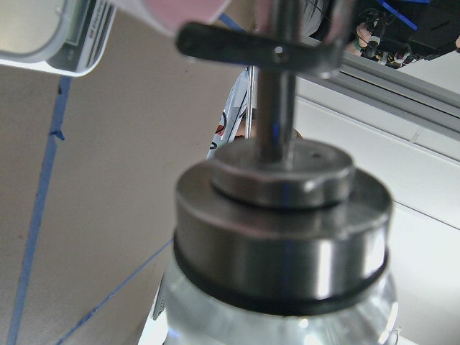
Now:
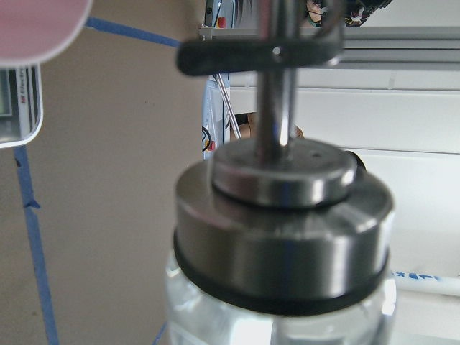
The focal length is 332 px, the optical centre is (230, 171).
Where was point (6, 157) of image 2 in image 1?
[52, 81]
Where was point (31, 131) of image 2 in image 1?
[86, 66]
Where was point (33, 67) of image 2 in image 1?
[111, 6]
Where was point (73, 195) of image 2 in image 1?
[94, 137]
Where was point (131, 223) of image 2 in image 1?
[131, 180]
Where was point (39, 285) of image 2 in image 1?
[34, 212]
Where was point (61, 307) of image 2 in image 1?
[45, 238]
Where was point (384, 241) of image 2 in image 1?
moved
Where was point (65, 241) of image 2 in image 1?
[71, 177]
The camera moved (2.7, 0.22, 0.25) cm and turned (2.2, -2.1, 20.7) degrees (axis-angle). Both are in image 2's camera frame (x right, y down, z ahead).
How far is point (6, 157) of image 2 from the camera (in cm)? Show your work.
Same point in image 1: (52, 81)
Lens distortion: small
Without the rotation = (52, 81) rotated by (-2.2, 2.1, -20.7) degrees = (51, 160)
Parallax in x = 51 − 6 = 45 px
Pixels from centre = 51 − 230 = -179 px
Depth = (focal length × move right − pixels from centre × move ahead) ÷ parallax = (332 × 2.7 − (-179) × 0.25) ÷ 45 = (896.4 − (-44.75)) ÷ 45 = 941.15 ÷ 45 = 20.9 cm
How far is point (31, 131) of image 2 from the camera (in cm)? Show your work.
Same point in image 1: (86, 66)
Lens distortion: small
Without the rotation = (86, 66) rotated by (-2.2, 2.1, -20.7) degrees = (76, 135)
Parallax in x = 76 − 31 = 45 px
Pixels from centre = 76 − 230 = -154 px
Depth = (focal length × move right − pixels from centre × move ahead) ÷ parallax = (332 × 2.7 − (-154) × 0.25) ÷ 45 = (896.4 − (-38.5)) ÷ 45 = 934.9 ÷ 45 = 20.8 cm
